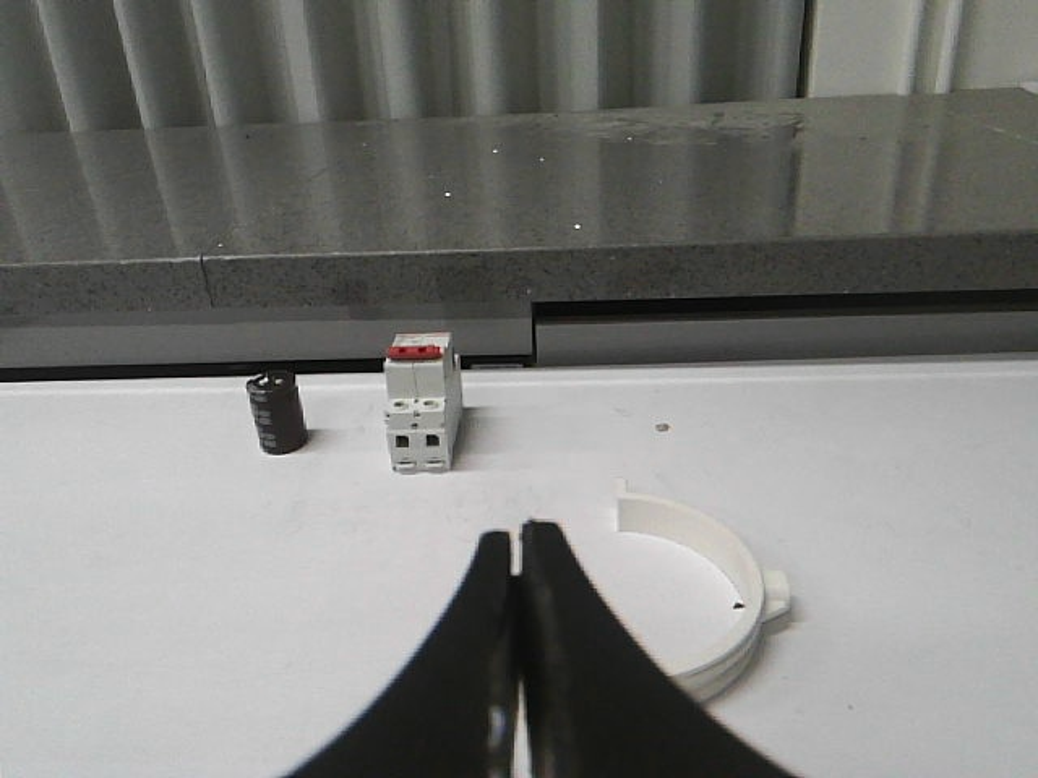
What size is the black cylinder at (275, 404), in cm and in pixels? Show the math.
Actual size ≈ 5.3 cm
Opposite edges: (268, 371), (286, 453)
Size in pixels = √((286 − 268)² + (453 − 371)²) = 84 px
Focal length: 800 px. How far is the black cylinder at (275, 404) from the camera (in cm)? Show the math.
Distance = focal length × actual size ÷ size in pixels = 800 × 5.3 ÷ 84 = 50.5 cm
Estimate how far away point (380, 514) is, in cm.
44.4
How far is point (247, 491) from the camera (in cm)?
47.0
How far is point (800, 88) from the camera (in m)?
1.029
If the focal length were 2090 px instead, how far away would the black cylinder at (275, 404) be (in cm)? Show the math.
Distance = focal length × actual size ÷ size in pixels = 2090 × 5.3 ÷ 84 = 131.9 cm
